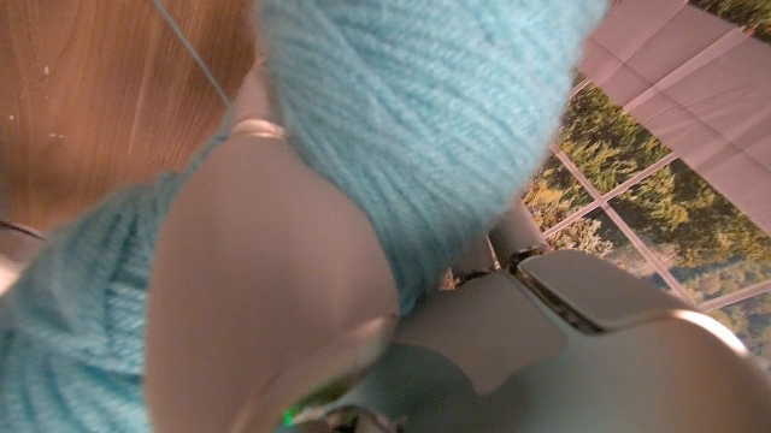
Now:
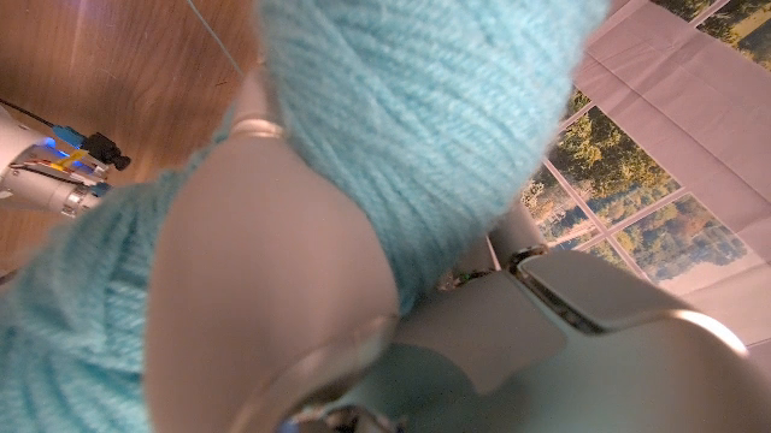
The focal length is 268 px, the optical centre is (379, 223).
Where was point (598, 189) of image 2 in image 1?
[684, 256]
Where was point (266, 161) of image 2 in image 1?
moved
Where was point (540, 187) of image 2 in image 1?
[608, 245]
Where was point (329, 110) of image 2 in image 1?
moved
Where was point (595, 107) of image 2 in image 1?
[679, 160]
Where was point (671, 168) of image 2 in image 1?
out of view
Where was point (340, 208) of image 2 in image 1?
moved
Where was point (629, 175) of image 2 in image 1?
[727, 244]
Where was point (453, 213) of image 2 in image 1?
moved
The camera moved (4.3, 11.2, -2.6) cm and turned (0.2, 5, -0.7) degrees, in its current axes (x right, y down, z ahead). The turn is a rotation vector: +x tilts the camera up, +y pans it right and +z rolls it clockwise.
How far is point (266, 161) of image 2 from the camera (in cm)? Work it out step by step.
Same point in image 1: it moved, so can't triangulate
Estimated depth ≈ 7.1 cm
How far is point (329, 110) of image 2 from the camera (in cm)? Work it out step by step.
Same point in image 1: it moved, so can't triangulate
Estimated depth ≈ 7.1 cm
